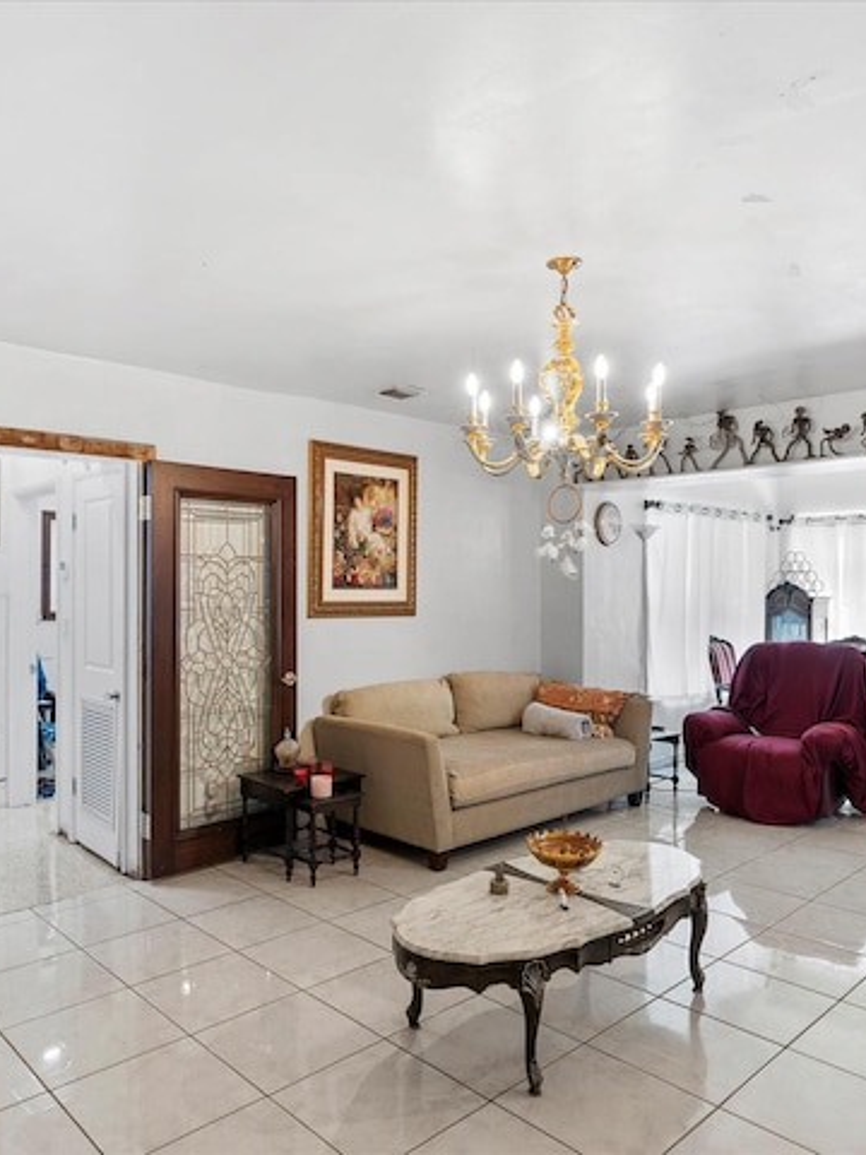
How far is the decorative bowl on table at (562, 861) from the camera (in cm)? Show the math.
Opposite edges: (527, 846), (603, 846)
Actual span ≈ 25.6 cm
Apparent span = 603 - 527 = 76 px
Focal length ≈ 830 px
Depth = focal length * actual span / apparent span = 830 * 25.6 / 76 = 279.6 cm
